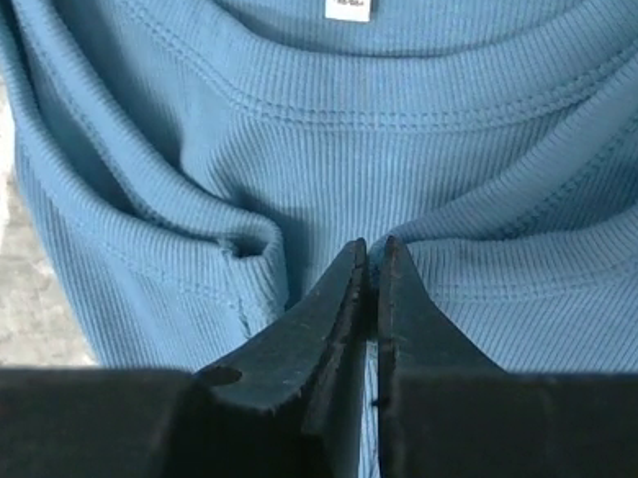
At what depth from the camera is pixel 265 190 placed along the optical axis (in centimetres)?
17.6

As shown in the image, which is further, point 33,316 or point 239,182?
point 33,316

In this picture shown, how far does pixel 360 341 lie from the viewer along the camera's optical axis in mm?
114

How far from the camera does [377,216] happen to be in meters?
0.170

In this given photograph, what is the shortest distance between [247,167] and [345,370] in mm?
93

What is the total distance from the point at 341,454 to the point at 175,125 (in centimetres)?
11.8

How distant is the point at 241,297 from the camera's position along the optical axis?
0.180 m

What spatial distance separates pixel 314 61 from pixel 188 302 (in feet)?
0.261

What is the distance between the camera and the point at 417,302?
0.105 m

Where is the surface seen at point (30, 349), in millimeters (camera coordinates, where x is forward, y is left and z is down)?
(257, 106, 40)

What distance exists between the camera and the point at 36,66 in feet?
0.607

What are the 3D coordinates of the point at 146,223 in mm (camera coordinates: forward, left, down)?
(186, 48, -5)

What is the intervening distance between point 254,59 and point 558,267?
90mm

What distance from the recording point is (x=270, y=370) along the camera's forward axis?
8.0 cm

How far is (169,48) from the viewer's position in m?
0.171

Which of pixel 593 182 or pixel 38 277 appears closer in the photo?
pixel 593 182

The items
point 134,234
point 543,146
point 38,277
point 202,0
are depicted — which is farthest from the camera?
point 38,277

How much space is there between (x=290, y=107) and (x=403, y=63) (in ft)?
0.100

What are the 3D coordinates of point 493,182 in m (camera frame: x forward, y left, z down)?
(0.149, -0.042, -0.013)

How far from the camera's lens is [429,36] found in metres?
0.147

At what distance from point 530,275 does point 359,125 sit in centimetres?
5.6

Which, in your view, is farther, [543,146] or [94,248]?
[94,248]

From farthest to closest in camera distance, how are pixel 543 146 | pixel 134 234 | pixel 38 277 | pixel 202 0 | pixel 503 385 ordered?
pixel 38 277 > pixel 134 234 > pixel 202 0 > pixel 543 146 > pixel 503 385
